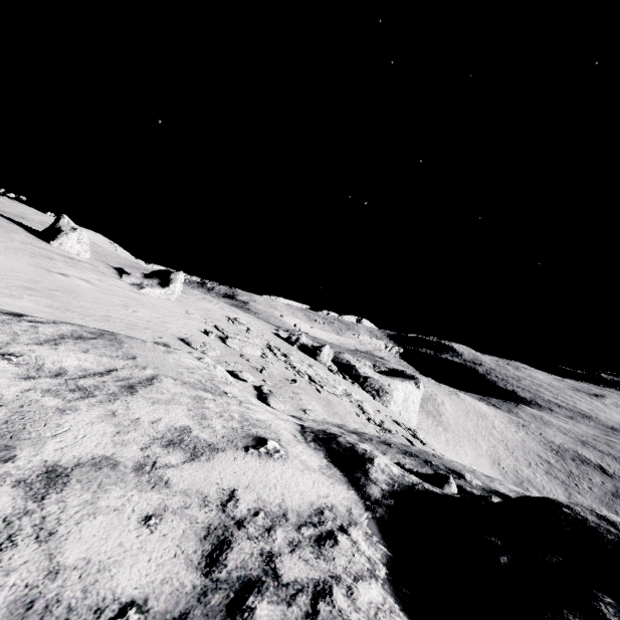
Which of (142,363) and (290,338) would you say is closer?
(142,363)

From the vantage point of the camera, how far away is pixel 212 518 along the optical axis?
15.0ft

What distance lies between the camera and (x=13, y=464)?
4244mm

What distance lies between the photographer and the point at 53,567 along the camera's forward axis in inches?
131

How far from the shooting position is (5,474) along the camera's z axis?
4.07 m

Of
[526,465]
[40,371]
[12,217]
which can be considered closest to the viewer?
[40,371]

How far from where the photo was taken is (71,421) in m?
5.42

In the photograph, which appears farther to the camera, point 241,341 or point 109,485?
point 241,341

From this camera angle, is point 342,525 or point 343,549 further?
point 342,525

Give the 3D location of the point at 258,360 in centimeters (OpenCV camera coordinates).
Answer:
(-345, 342, 2167)

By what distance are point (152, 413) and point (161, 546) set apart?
302 cm

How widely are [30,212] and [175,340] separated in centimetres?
3923

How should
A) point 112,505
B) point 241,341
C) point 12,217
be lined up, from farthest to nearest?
point 12,217 → point 241,341 → point 112,505

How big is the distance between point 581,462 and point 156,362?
107m

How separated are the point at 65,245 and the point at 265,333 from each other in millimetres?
20564

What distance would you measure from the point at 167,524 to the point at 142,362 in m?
5.30

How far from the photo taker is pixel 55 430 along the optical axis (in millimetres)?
5086

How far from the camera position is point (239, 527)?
4548 millimetres

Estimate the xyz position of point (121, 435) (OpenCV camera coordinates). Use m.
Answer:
(-3.26, 2.17, 5.55)

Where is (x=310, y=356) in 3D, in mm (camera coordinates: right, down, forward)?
(9, 5808, 39993)

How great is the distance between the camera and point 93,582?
3.33 meters

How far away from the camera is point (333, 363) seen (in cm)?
4709

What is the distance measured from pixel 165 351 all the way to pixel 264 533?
7.46 meters
